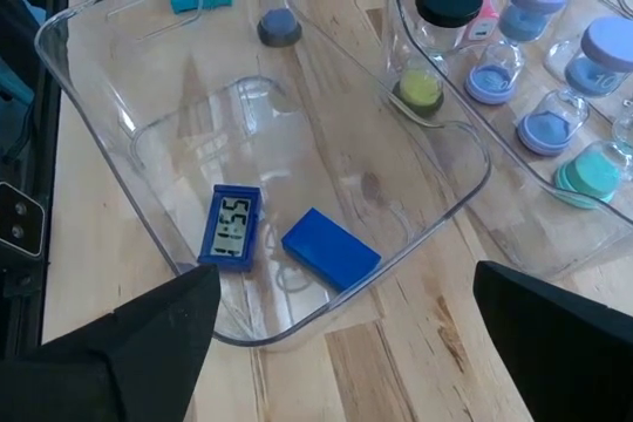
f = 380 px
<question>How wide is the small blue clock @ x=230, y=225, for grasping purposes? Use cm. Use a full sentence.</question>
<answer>Measured across, the small blue clock @ x=230, y=225 comes to 3.7 centimetres.</answer>
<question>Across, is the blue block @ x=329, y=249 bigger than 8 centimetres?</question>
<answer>No.</answer>
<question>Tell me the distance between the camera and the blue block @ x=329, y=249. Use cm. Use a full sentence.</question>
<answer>The distance from the camera to the blue block @ x=329, y=249 is 26.0 centimetres.</answer>
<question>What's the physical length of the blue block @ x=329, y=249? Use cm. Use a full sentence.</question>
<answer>End to end, the blue block @ x=329, y=249 spans about 6.0 centimetres.</answer>
